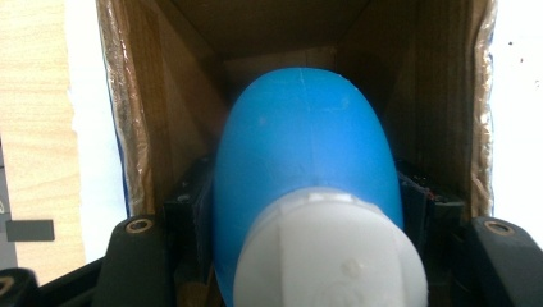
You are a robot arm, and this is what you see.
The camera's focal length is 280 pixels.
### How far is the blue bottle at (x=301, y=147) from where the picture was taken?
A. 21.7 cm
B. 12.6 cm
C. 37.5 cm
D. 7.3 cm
D. 7.3 cm

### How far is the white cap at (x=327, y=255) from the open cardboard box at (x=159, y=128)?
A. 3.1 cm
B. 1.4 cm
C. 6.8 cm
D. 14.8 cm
C. 6.8 cm

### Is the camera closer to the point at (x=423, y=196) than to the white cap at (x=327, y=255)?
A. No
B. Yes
A. No

